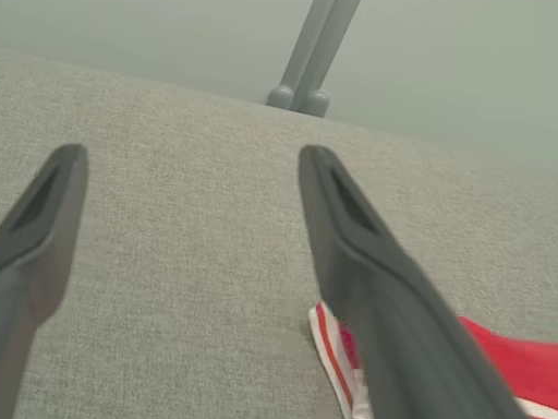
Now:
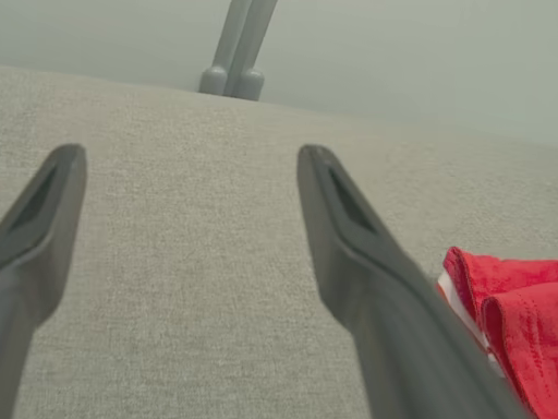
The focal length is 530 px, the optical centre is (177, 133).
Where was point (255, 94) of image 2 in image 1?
[319, 113]
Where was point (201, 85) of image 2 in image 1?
[267, 101]
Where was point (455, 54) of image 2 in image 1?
[524, 89]
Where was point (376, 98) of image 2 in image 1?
[441, 128]
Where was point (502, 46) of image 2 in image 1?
out of view
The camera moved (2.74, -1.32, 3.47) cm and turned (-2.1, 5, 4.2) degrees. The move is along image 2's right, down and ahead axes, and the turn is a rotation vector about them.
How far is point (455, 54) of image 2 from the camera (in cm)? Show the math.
Same point in image 1: (524, 89)
Lens distortion: small
With the camera's turn undone = (524, 89) rotated by (2.1, -5, -4.2) degrees = (458, 50)
Shift in y = 50 - 54 = -4 px, too small to triangulate
Estimated depth ~ 84.3 cm
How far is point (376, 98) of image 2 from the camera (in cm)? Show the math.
Same point in image 1: (441, 128)
Lens distortion: small
With the camera's turn undone = (441, 128) rotated by (2.1, -5, -4.2) degrees = (384, 92)
Shift in x = 384 - 376 = 8 px, too small to triangulate
Estimated depth ~ 87.3 cm
